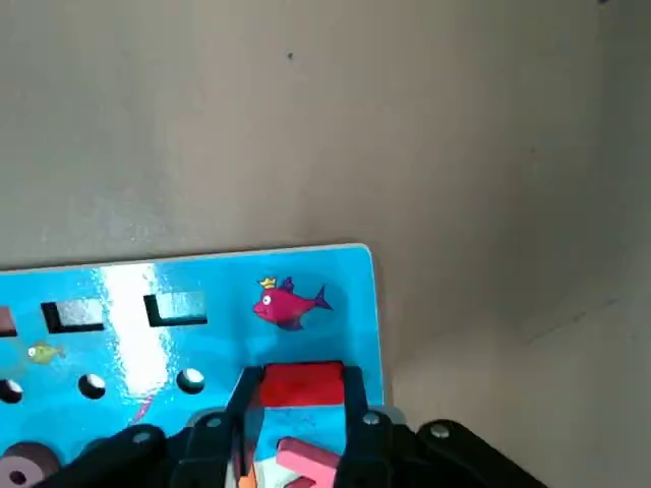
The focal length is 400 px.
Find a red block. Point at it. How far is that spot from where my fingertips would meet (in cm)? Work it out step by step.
Where the fingertips would meet: at (305, 383), depth ~ 15.6 cm
Red block: at (303, 384), depth ~ 14.9 cm
Ahead = object depth - fingertip depth = 14.9 - 15.6 = -0.7 cm
Right of the fingertips ~ 0.0 cm
Down from the fingertips ~ -0.2 cm
Total distance = sqrt(ahead**2 + right**2 + down**2) = sqrt((-0.7)**2 + 0.0**2 + (-0.2)**2) = 0.7 cm
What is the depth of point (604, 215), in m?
0.143
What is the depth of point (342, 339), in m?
0.157
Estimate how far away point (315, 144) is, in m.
0.143
